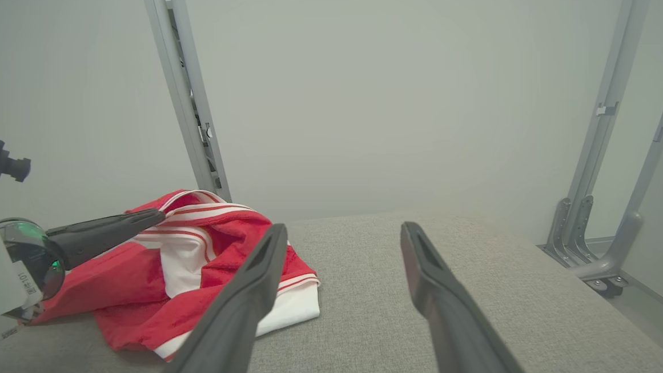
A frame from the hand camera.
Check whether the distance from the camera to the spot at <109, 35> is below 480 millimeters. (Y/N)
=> N
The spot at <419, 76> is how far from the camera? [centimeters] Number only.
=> 65.8
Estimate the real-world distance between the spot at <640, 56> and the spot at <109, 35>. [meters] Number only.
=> 1.194
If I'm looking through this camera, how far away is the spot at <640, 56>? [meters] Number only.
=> 0.631
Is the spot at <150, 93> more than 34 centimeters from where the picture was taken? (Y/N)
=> Y
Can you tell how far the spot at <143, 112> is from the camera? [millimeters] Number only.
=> 660
